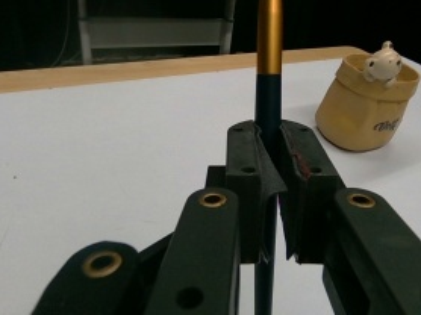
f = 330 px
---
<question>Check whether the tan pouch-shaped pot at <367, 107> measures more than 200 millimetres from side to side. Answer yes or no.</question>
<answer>no</answer>
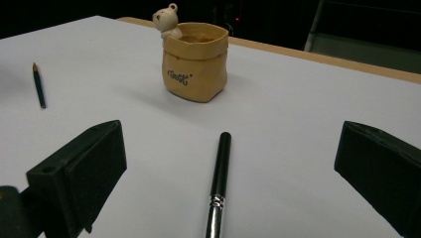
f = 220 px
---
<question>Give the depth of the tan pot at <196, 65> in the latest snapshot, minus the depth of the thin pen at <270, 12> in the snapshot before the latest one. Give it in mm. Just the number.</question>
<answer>156</answer>
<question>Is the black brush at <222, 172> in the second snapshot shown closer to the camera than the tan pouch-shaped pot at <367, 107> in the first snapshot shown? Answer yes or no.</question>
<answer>yes</answer>
